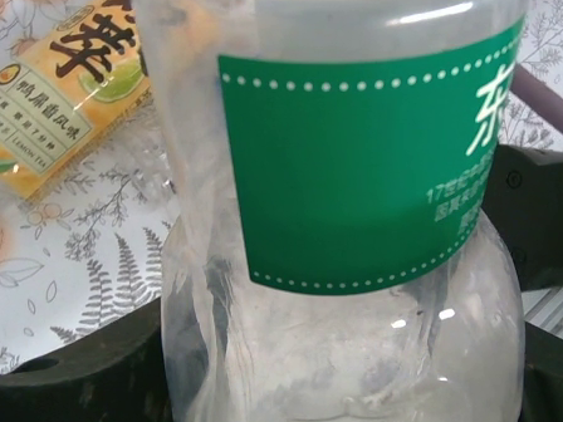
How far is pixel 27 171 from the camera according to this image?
264 millimetres

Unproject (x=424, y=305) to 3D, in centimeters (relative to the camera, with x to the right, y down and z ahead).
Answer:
(2.4, 1.6, 8.2)

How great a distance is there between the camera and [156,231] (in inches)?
13.31

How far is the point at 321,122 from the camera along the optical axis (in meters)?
0.066

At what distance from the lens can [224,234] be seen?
8.2cm

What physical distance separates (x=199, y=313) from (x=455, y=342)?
0.149 ft

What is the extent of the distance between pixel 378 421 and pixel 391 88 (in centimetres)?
5.7

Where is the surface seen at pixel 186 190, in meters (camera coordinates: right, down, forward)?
(-0.016, -0.003, 0.084)

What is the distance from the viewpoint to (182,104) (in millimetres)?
74

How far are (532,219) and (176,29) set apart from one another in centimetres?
14.1

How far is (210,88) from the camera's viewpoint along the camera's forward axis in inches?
2.75

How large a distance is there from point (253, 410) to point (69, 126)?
0.745 feet

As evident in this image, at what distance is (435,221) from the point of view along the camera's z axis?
7.6cm

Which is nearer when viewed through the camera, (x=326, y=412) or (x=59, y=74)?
(x=326, y=412)

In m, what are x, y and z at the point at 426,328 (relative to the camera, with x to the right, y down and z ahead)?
(0.025, 0.020, 0.082)

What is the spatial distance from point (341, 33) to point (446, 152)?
2.3 cm

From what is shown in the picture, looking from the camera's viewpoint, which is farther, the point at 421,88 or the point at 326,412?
the point at 326,412

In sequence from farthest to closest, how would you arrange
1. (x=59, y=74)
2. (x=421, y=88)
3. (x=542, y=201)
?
1. (x=59, y=74)
2. (x=542, y=201)
3. (x=421, y=88)

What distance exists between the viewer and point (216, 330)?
89mm

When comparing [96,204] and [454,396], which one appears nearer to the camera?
[454,396]

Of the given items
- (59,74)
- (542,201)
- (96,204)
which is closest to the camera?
(542,201)

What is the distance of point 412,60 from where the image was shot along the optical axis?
62 mm

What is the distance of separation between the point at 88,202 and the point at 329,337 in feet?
0.906
